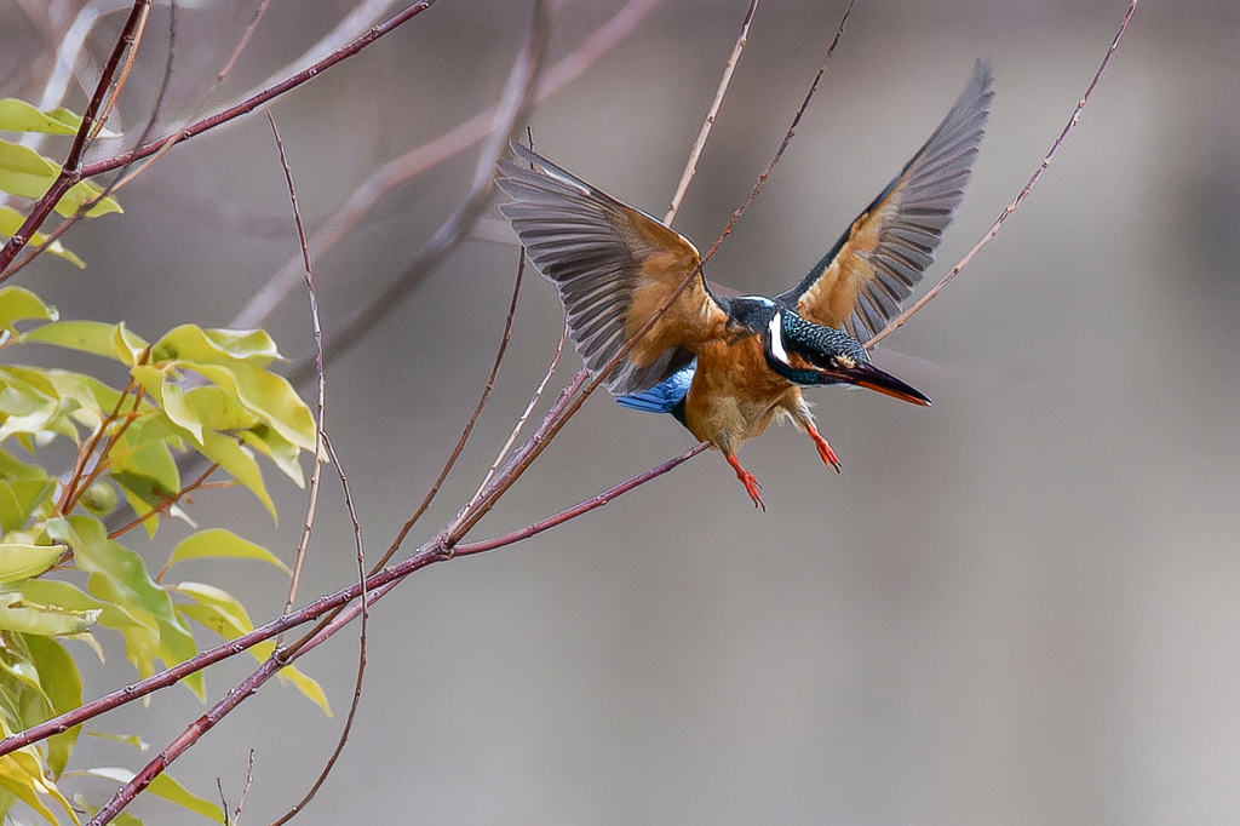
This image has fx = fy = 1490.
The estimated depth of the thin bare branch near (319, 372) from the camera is 47.2 cm.
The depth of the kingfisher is 54.6 cm.
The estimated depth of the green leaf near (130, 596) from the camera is 48.3 cm.
